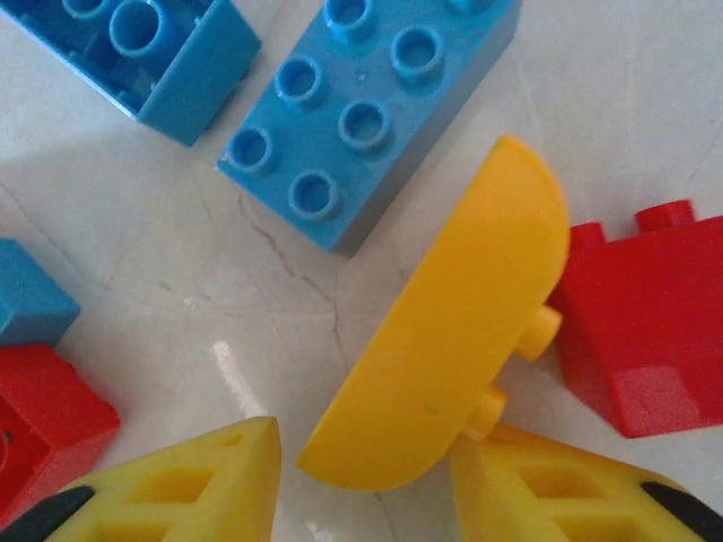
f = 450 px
Question: Should a person facing the camera turn right to look at the red sloped lego at 644,328?
Answer: no

Question: Suppose the picture is mirrored left-to-right. Is the red sloped lego at 644,328 then to the right or left of the yellow curved lego at 452,339?
Answer: left

